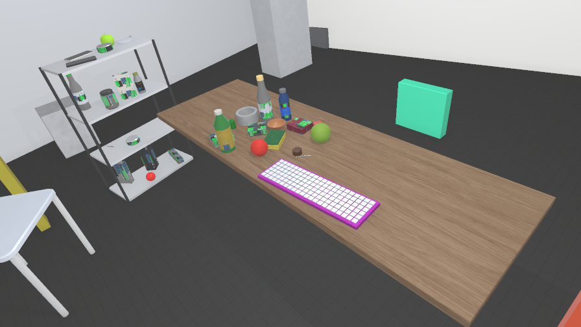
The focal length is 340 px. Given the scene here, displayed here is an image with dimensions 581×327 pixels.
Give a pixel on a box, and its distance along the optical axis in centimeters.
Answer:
(299, 125), 149.1 centimeters

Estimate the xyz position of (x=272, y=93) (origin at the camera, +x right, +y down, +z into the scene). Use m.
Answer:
(-0.101, -0.384, 1.870)

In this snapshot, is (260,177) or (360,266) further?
(360,266)

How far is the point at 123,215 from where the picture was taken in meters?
2.179

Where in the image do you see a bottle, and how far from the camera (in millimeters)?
(284,105), 1550 millimeters

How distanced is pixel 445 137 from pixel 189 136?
1782mm

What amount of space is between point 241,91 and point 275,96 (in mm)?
225

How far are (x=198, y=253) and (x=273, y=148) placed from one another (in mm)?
820

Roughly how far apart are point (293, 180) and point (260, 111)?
0.469 meters

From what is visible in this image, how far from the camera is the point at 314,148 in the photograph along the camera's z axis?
4.549 feet

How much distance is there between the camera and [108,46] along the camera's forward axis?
1.980 meters

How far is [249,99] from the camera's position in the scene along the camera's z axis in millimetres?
1838

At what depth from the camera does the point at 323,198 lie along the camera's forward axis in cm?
111.6

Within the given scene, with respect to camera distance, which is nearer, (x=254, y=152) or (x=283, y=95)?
(x=254, y=152)

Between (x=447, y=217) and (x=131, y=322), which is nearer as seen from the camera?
(x=447, y=217)

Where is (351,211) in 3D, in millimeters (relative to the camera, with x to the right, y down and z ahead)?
(186, 146, 1054)

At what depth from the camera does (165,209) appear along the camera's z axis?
7.139 ft

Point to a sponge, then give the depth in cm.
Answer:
[275,139], 142.3 cm

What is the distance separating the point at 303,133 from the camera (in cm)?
148.3

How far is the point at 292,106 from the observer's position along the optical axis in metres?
1.708
